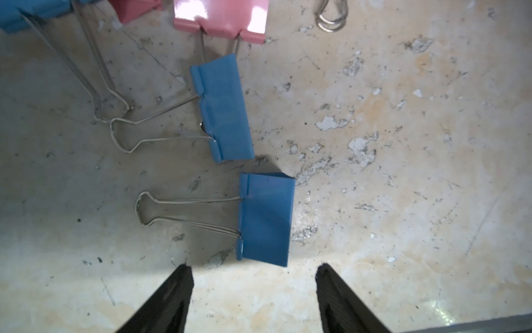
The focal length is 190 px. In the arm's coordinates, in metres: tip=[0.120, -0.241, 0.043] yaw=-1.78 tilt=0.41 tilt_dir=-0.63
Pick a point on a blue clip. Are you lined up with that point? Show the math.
Blue clip: at (265, 219)
Where the gripper would land: (252, 252)
Gap right in the picture ≈ 0.007 m
Gap up in the picture ≈ 0.020 m
Picture right, in the arm's axes = (cos(yaw), sin(yaw)) = (cos(-1.78), sin(-1.78)) = (-0.208, -0.978)
Picture up, in the arm's axes = (-sin(yaw), cos(yaw)) = (0.978, -0.208)
Move = gap right × picture right + gap up × picture up = 0.007 × (-0.208, -0.978) + 0.020 × (0.978, -0.208) = (0.018, -0.011) m
New position = tip + move = (0.120, -0.241) + (0.018, -0.011) = (0.138, -0.252) m
Length of the move = √(0.018² + (-0.011)²) = 0.021 m
Lined up (within 0.02 m)? 0.021 ≥ 0.02, so no
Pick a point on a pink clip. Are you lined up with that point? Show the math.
Pink clip: at (221, 20)
Where the gripper would land: (252, 252)
Gap right in the picture ≈ -0.015 m
Gap up in the picture ≈ 0.126 m
Picture right, in the arm's axes = (cos(yaw), sin(yaw)) = (cos(-1.78), sin(-1.78)) = (-0.208, -0.978)
Picture up, in the arm's axes = (-sin(yaw), cos(yaw)) = (0.978, -0.208)
Move = gap right × picture right + gap up × picture up = -0.015 × (-0.208, -0.978) + 0.126 × (0.978, -0.208) = (0.126, -0.012) m
New position = tip + move = (0.120, -0.241) + (0.126, -0.012) = (0.246, -0.253) m
Length of the move = √(0.126² + (-0.012)²) = 0.127 m
Lined up (within 0.02 m)? 0.127 ≥ 0.02, so no
